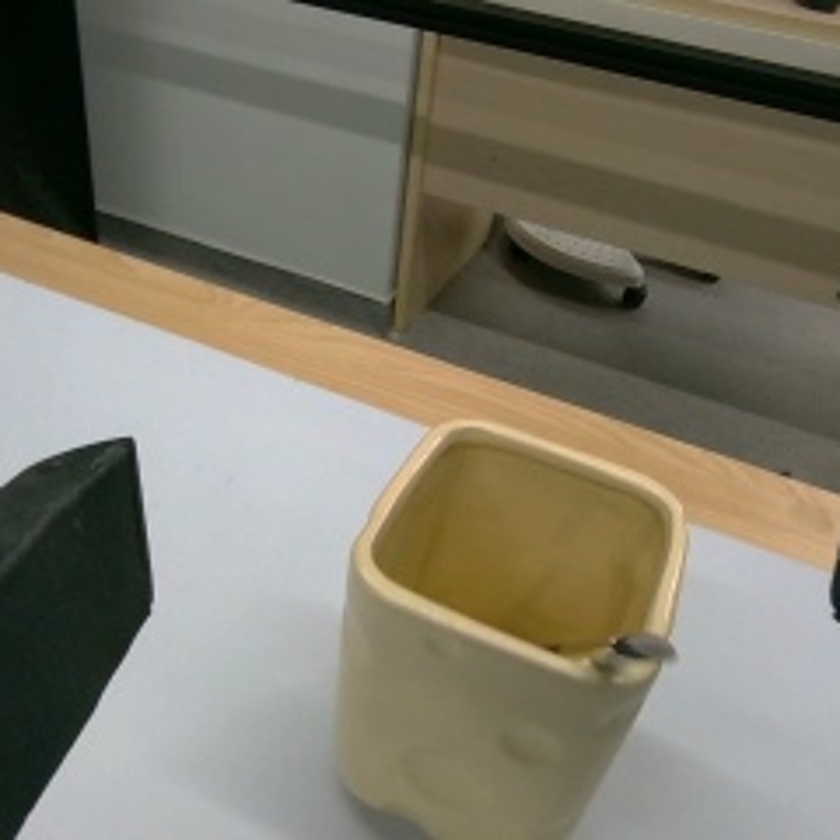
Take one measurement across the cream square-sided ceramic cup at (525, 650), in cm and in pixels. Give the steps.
Real size ≈ 7.6 cm
Edge pixels: (347, 588), (644, 692)
Size in the image = √((644 - 347)² + (692 - 588)²) = 315 px
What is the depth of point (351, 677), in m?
0.21
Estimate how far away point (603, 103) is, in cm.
125.7
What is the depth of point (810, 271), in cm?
126.9
